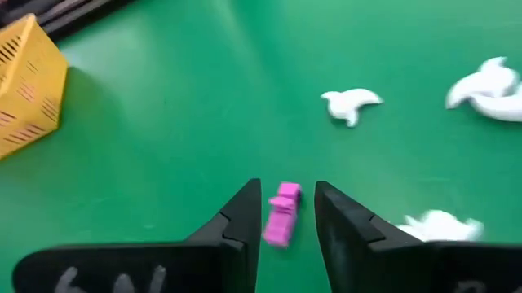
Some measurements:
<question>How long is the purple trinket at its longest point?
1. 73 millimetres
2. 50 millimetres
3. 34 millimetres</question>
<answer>3. 34 millimetres</answer>
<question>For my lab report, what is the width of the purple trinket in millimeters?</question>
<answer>14 millimetres</answer>
